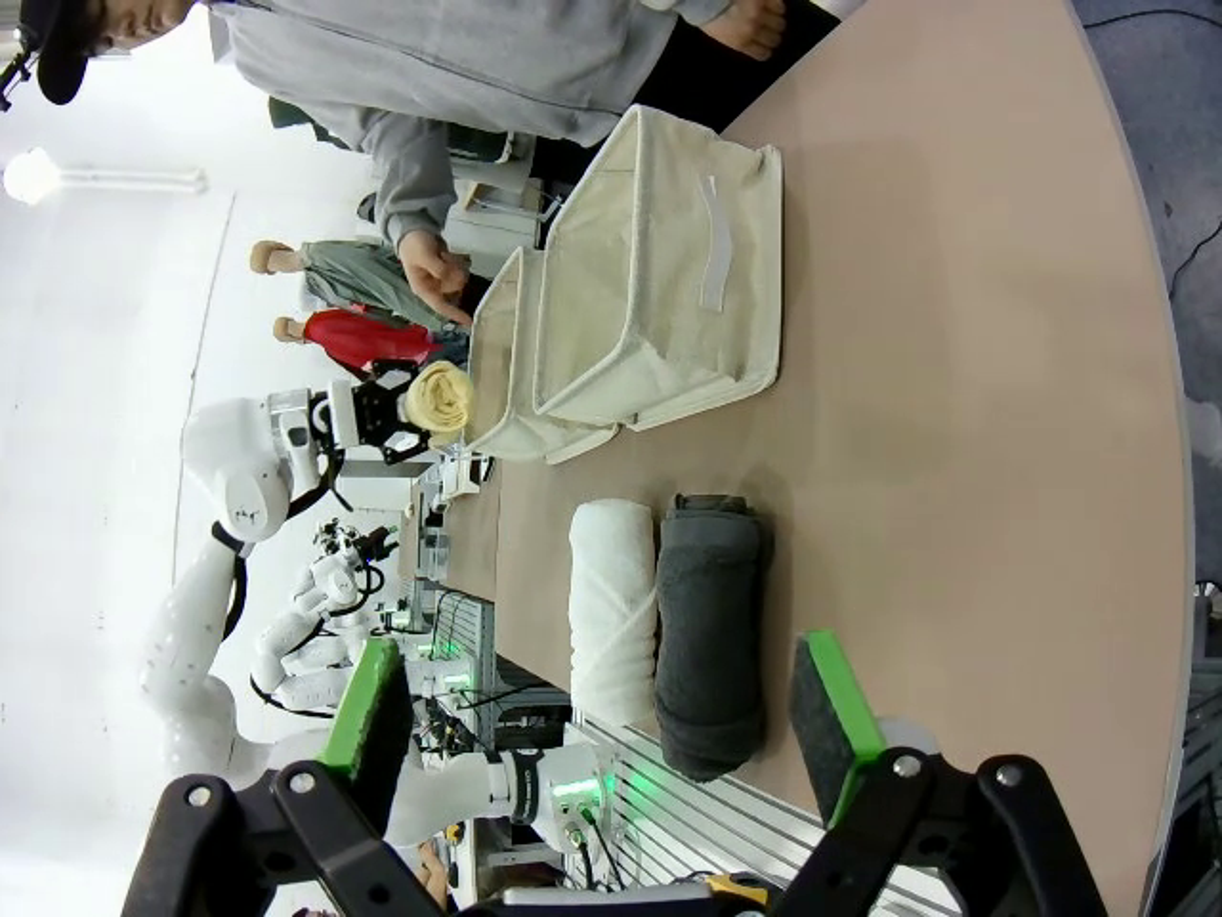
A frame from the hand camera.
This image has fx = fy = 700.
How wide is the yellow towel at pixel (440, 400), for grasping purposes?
8.8 cm
